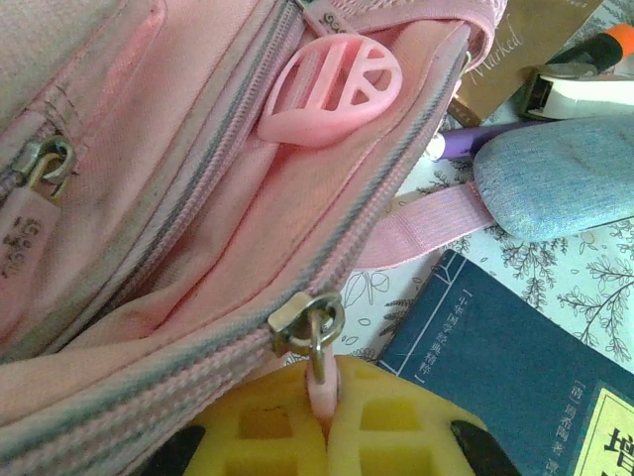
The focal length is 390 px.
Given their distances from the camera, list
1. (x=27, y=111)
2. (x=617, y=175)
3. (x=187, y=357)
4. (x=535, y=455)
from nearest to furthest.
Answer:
(x=187, y=357) → (x=27, y=111) → (x=535, y=455) → (x=617, y=175)

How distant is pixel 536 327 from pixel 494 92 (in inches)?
5.56

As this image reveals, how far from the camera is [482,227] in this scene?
204 mm

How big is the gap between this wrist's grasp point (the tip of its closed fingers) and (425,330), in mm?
83

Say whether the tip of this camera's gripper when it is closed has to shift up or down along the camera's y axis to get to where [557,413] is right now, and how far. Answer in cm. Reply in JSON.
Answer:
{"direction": "down", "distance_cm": 3.8}

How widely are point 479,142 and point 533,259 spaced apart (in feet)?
0.23

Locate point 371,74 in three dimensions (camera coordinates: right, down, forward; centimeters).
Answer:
(1.6, -4.9, 11.6)

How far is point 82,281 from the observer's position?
10.9 cm

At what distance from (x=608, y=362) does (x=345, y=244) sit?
0.530 feet

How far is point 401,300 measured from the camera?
177 millimetres

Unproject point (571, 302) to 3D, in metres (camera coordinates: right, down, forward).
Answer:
(0.133, 0.034, 0.202)

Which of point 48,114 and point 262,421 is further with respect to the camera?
point 48,114

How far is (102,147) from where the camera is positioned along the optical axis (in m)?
0.11

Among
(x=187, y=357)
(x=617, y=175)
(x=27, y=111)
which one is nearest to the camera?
(x=187, y=357)

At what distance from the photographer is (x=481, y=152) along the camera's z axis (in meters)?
0.20

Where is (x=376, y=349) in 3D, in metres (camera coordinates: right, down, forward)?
(0.024, 0.048, 0.165)

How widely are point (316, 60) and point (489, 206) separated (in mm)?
121

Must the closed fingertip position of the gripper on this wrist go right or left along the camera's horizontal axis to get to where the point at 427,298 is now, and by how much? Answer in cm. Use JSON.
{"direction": "right", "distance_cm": 4.6}

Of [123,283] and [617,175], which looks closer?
[123,283]

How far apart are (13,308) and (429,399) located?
106 millimetres

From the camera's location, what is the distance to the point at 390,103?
0.11 metres

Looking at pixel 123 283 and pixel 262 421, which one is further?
pixel 123 283

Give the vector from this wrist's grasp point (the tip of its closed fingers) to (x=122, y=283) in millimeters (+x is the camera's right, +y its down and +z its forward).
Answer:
(-61, -21, 20)

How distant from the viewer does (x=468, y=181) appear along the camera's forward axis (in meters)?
0.22

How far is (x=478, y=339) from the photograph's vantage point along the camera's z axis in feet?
0.55

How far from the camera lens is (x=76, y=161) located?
110 mm

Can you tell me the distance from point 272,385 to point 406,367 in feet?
0.30
